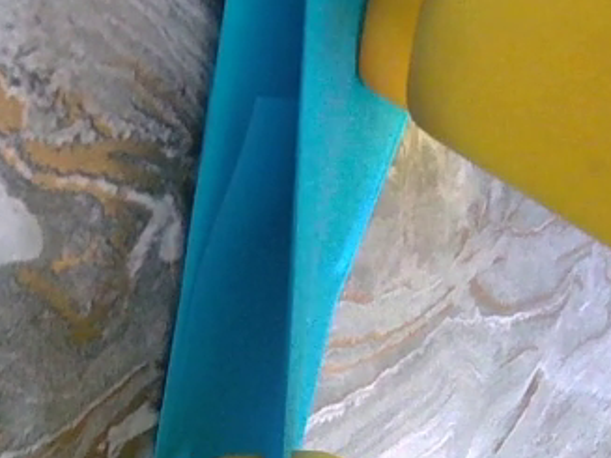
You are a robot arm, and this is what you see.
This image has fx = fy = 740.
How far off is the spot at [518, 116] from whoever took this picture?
Its depth is about 6.8 centimetres.
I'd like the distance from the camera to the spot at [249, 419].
It's roughly 8.9 centimetres from the lens.
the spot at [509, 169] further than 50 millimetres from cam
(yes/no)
yes
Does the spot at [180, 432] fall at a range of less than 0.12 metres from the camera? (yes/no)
yes
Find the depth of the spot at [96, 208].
It's roughly 7.5 centimetres from the lens.
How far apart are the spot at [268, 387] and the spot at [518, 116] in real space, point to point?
Looks like 4.4 centimetres.
